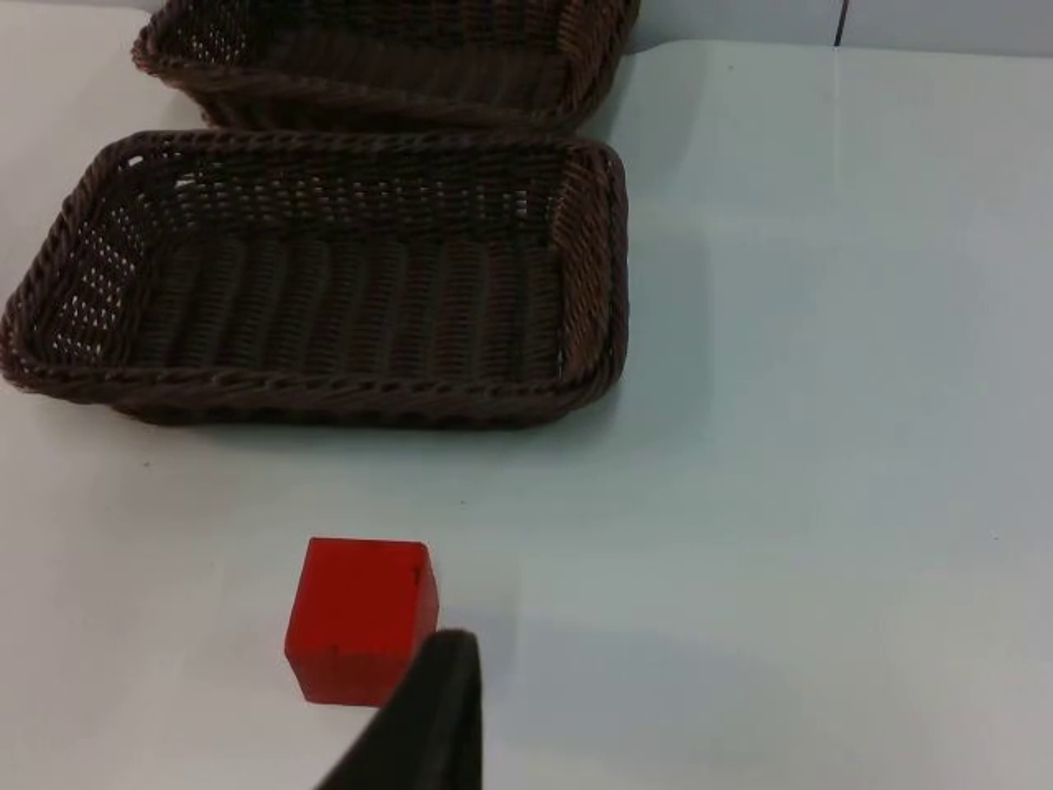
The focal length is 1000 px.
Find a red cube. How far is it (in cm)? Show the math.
Location: (367, 596)
Endpoints: (356, 705), (367, 541)
Apparent span = sqrt((367 - 356)^2 + (705 - 541)^2) = 164 px
Real span ≈ 6.7 cm
Distance from the camera = focal length * real span / apparent span = 1000 * 6.7 / 164 = 40.9 cm
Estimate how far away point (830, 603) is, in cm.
43.0
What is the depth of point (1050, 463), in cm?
47.3
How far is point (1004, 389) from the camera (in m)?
0.50
